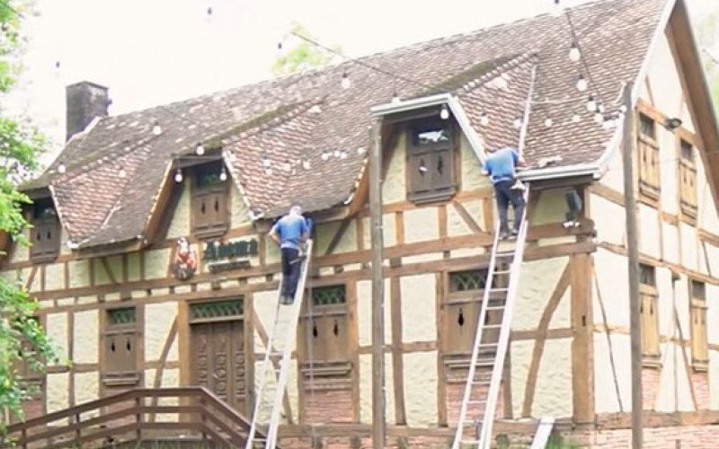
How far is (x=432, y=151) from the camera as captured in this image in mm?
18703

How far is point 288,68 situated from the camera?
40.5 meters

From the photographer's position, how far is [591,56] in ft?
63.3

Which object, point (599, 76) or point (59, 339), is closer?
point (599, 76)

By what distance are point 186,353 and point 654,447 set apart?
8.12 metres

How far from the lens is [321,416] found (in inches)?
769

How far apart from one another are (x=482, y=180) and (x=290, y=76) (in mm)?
8386

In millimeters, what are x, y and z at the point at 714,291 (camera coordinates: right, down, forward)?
(6181, 1167, 21500)

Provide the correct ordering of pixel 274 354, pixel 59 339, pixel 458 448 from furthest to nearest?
pixel 59 339
pixel 274 354
pixel 458 448

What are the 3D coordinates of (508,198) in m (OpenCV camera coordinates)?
(2.06, -0.37, 17.06)

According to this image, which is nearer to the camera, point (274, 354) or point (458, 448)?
point (458, 448)

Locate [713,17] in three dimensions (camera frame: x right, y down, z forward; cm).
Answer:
(1649, -966, 5750)

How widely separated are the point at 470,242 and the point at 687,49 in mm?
5578

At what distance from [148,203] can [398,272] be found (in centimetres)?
577

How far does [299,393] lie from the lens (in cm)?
1988

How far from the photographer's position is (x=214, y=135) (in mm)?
23562

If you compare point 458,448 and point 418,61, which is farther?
point 418,61

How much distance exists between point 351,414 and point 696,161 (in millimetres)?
7532

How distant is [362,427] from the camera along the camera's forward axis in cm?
1894

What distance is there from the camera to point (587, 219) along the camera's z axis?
17094 mm

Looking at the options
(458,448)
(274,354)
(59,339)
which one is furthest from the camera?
(59,339)

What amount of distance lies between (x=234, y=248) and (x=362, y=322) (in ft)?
9.88

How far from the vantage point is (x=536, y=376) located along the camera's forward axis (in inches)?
682
